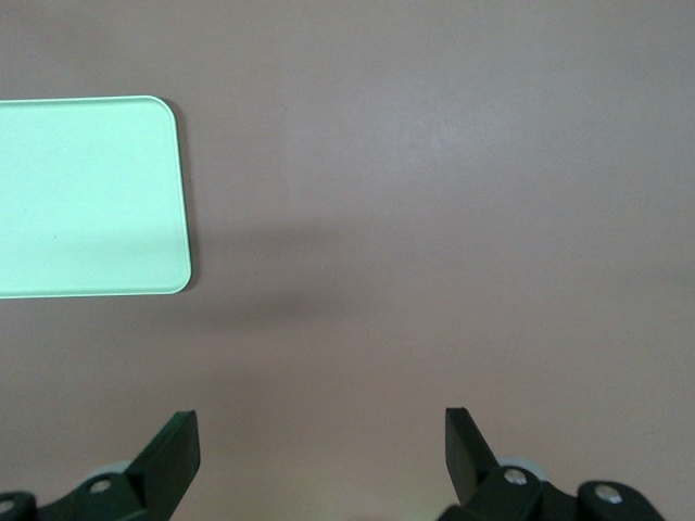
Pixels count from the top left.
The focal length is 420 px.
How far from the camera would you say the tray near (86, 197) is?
The tray near (86, 197) sits about 0.572m away.

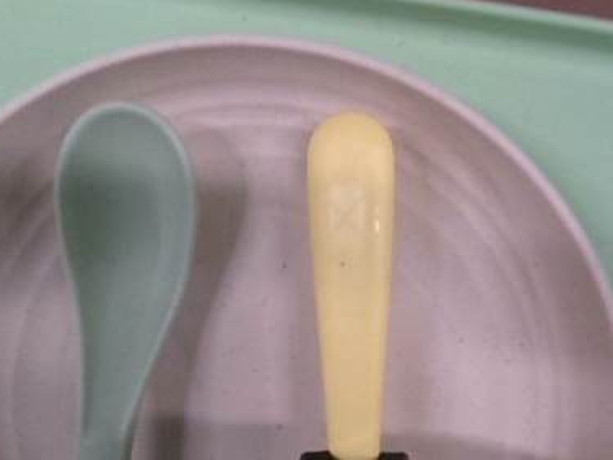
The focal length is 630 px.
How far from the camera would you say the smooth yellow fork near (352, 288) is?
The smooth yellow fork near (352, 288) sits about 0.141m away.

